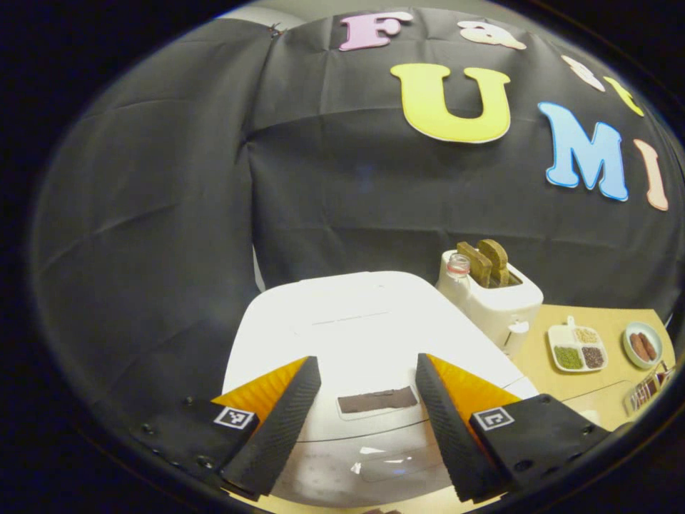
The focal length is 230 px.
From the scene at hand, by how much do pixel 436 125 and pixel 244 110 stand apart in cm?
65.8

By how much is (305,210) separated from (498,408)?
72.4 cm

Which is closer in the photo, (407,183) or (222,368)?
(407,183)

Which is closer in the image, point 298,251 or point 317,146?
point 317,146

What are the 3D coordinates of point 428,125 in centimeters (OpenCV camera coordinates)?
(21.5, -40.0, 47.8)

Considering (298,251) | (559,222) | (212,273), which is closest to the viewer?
(559,222)

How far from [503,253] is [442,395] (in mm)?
333

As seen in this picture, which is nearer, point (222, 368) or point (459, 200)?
point (459, 200)

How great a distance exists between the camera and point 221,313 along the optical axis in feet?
2.173

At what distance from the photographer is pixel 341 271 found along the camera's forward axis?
2.495 ft

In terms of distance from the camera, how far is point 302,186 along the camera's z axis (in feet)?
2.247

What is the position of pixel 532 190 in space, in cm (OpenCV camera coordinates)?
(50.2, -20.8, 42.8)

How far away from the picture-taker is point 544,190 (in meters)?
0.408

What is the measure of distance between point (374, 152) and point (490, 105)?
37.6 cm

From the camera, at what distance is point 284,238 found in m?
0.786

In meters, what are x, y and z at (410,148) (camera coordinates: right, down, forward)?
(0.174, -0.334, 0.528)

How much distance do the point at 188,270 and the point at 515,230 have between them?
3.079ft

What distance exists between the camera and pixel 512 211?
47.8 centimetres

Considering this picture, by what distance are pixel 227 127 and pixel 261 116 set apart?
13.0 centimetres

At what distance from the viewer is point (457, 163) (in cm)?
49.7

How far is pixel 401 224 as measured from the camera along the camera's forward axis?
2.029 feet

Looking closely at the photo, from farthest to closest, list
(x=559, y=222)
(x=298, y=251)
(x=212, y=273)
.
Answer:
(x=298, y=251)
(x=212, y=273)
(x=559, y=222)

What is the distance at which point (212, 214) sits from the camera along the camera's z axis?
24.28 inches
